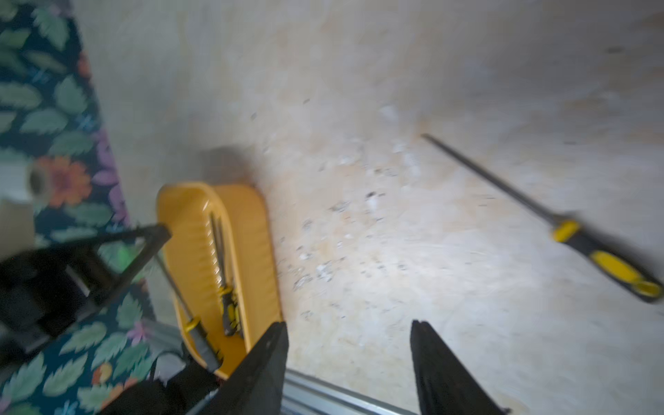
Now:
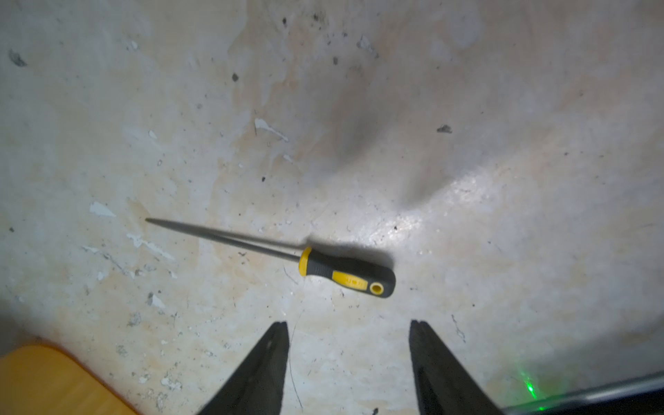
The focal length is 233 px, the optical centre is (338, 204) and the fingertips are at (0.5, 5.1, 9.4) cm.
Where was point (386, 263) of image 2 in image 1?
[652, 270]
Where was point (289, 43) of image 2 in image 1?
out of view
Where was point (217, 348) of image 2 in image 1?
[391, 264]
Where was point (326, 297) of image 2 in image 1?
[546, 274]
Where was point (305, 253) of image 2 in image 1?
[573, 223]
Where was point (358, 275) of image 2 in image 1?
[631, 267]
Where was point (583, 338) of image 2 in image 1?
out of view
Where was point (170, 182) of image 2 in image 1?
[472, 112]
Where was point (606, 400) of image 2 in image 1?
out of view
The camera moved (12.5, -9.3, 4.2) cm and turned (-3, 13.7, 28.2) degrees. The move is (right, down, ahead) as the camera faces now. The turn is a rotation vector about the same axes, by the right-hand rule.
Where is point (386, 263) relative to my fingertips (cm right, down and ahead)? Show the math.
Match in image 1: (652, 270)
Lens distortion: small
With the camera's turn undone = (652, 270) rotated by (3, -13.7, -28.2) degrees = (526, 135)
Shift in x = 526 - 386 = 140 px
Pixels from centre = 526 - 338 = 188 px
Depth = (focal length * move right - pixels from centre * move ahead) / shift = (233 * 12.5 - 188 * 4.2) / 140 = (2912.5 - 789.6) / 140 = 2122.9 / 140 = 15.2 cm
Right of the camera: about 3.1 cm
Down from the camera: about 3.6 cm
Offset = (right, down, depth) - fingertips = (3.1, 3.6, 15.2) - (0.5, 5.1, 9.4) = (2.6, -1.5, 5.8) cm
If I closed now, would that point be between the fingertips? no
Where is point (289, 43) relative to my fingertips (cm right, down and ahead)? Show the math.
Match in image 1: out of view, so can't triangulate
Estimated depth: about 11.5 cm
Right of the camera: about -2.4 cm
Down from the camera: about -7.4 cm
Offset = (right, down, depth) - fingertips = (-2.4, -7.4, 11.5) - (0.5, 5.1, 9.4) = (-2.9, -12.5, 2.1) cm
If I closed now, would that point be between the fingertips? no
